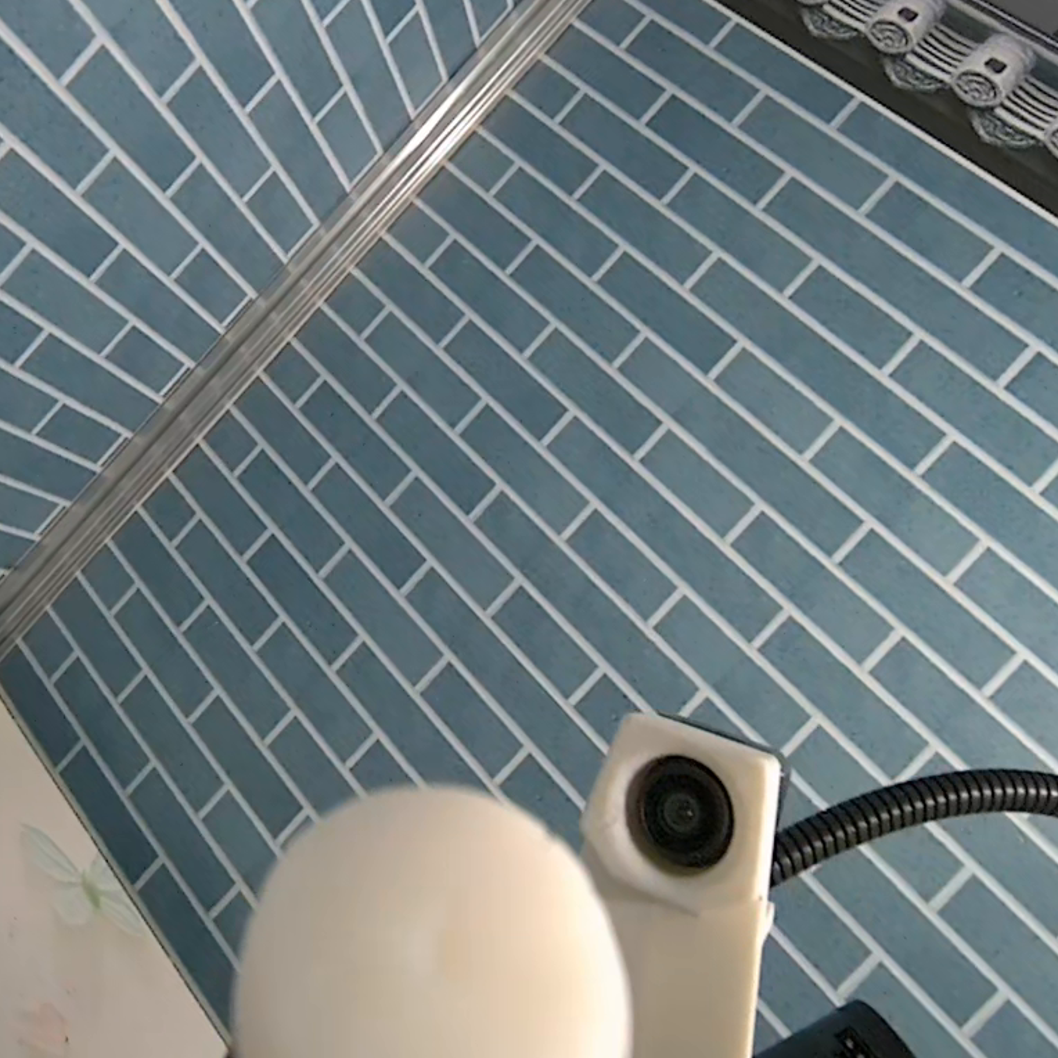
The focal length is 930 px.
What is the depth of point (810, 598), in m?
0.669
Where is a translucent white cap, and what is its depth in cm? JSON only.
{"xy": [432, 994], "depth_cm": 6.0}
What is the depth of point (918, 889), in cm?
61.5
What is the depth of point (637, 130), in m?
0.778
